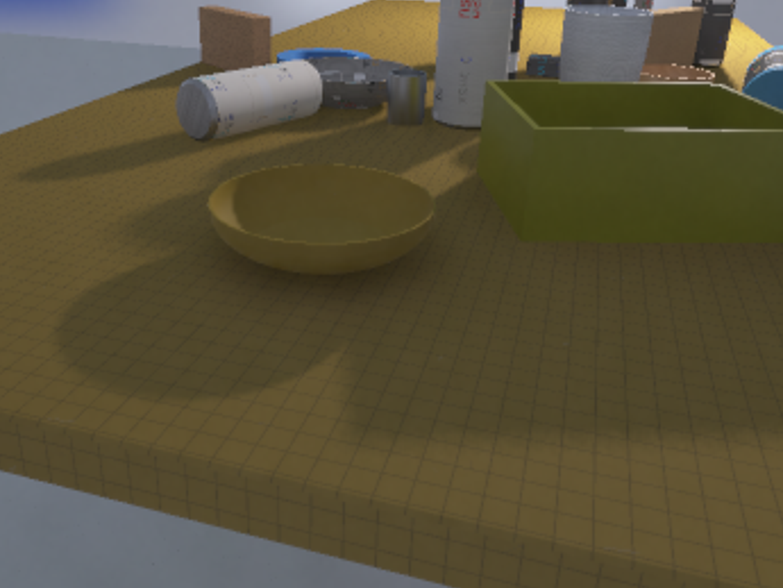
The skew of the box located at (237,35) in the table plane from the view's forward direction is 44 degrees.
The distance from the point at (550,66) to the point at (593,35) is 21.0 cm.
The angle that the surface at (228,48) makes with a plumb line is 0 degrees.
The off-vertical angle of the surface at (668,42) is 0 degrees.
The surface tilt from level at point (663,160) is 90 degrees.
